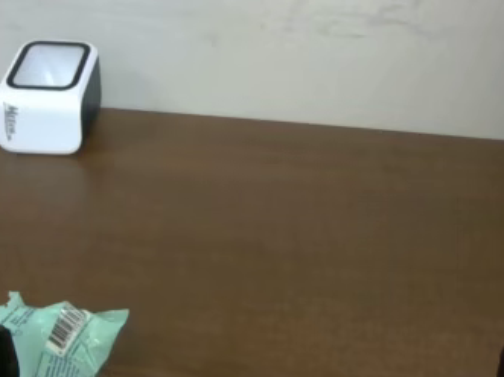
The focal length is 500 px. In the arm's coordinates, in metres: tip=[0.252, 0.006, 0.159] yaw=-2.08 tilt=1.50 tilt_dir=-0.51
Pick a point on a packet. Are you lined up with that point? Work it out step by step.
Packet: pixel (55, 359)
Spot straight below the gripper: below the image
Error right in the image ≈ -0.097 m
Error up in the image ≈ 0.108 m
Image right, in the arm's axes = (cos(yaw), sin(yaw)) = (cos(-2.08), sin(-2.08)) = (-0.487, -0.873)
Image up, in the arm's axes = (-sin(yaw), cos(yaw)) = (0.873, -0.487)
Move = error right × image right + error up × image up = -0.097 × (-0.487, -0.873) + 0.108 × (0.873, -0.487) = (0.142, 0.032) m
Goal = tip + move = (0.252, 0.006) + (0.142, 0.032) = (0.394, 0.038) m
Length of the move = √(0.142² + 0.032²) = 0.146 m
Lined up (within 0.02 m)? 0.146 ≥ 0.02, so no
